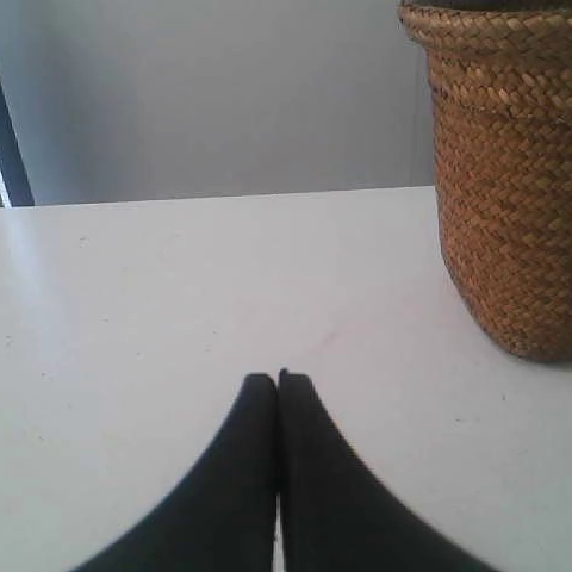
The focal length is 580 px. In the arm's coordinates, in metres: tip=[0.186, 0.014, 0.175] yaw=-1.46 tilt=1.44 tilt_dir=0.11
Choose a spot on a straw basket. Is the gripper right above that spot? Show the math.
Straw basket: pixel (539, 179)
Going straight down, the gripper lands: below the image
Offset right in the image ≈ 0.158 m
Offset up in the image ≈ 0.238 m
Image right, in the arm's axes = (cos(yaw), sin(yaw)) = (cos(-1.46), sin(-1.46)) = (0.111, -0.994)
Image up, in the arm's axes = (-sin(yaw), cos(yaw)) = (0.994, 0.111)
Move = offset right * image right + offset up * image up = 0.158 * (0.111, -0.994) + 0.238 * (0.994, 0.111) = (0.254, -0.131) m
Target = tip + move = (0.186, 0.014) + (0.254, -0.131) = (0.440, -0.117) m
Length of the move = sqrt(0.254^2 + (-0.131)^2) = 0.286 m
Lined up (within 0.02 m)? 0.286 >= 0.02, so no
